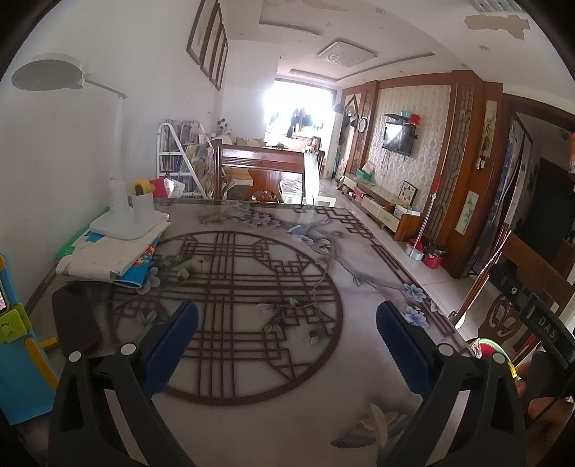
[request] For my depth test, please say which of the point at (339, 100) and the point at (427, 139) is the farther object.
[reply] The point at (339, 100).
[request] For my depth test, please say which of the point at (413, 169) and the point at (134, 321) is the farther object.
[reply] The point at (413, 169).
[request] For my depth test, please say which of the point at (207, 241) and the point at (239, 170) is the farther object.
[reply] The point at (239, 170).
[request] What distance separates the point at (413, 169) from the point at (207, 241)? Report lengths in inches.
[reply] About 121 in.
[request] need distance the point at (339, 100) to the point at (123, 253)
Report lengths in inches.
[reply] About 222 in.
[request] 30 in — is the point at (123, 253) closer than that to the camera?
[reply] Yes.
